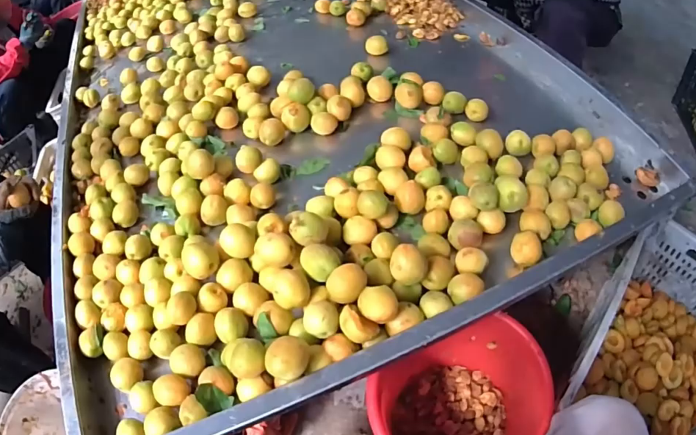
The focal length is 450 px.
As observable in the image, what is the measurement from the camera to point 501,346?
744 mm

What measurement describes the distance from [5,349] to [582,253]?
95.7 centimetres

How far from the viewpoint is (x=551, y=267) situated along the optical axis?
0.536 meters

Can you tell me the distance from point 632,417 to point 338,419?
0.614 metres

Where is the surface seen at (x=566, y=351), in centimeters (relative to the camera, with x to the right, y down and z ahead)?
(52.5, 29.9, 94.7)

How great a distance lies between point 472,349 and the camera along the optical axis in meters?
0.850

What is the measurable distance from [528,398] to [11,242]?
3.204ft

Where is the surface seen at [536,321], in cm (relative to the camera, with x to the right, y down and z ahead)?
(44.0, 22.8, 96.1)

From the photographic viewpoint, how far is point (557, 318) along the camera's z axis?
95.7 centimetres

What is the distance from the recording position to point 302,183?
2.403 feet

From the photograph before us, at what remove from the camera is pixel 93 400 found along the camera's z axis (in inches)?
20.09

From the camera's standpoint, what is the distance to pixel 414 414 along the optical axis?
32.24 inches

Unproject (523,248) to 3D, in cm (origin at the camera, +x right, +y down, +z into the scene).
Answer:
(23.5, 3.6, 57.1)

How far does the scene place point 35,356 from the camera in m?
0.670

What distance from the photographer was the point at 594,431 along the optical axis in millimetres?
416
